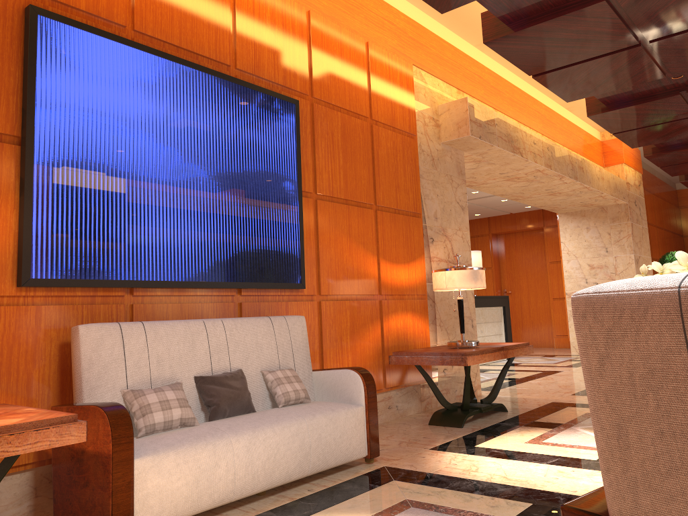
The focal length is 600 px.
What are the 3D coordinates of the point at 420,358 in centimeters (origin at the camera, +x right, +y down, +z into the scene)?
(61, 99, 474)

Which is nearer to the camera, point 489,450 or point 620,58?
point 489,450

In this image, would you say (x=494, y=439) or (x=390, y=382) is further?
(x=390, y=382)

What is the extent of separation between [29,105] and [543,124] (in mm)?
7593

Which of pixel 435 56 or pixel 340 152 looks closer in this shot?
pixel 340 152

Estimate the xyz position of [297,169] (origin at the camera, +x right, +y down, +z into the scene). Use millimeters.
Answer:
(-352, -487, 4491)

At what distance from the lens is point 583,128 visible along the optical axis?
10.6m

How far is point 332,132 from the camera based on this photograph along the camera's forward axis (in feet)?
16.3

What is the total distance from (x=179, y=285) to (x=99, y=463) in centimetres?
127

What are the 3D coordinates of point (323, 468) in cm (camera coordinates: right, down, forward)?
(-12, 132, 335)

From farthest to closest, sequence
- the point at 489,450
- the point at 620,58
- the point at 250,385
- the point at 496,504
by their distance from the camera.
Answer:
the point at 620,58
the point at 489,450
the point at 250,385
the point at 496,504

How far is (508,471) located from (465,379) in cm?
140

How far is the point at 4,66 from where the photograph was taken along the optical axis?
2.98 meters

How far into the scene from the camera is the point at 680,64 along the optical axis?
237 inches

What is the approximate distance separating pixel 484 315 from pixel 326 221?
620 centimetres

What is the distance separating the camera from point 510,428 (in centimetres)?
459

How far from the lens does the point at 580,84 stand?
645 centimetres

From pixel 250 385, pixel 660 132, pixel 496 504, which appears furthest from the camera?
pixel 660 132

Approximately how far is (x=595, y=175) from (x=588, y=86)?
136 inches

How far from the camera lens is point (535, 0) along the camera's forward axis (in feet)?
15.8

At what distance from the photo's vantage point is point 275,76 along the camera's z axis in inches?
178

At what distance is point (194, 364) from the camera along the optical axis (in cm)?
328

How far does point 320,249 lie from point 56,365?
84.8 inches
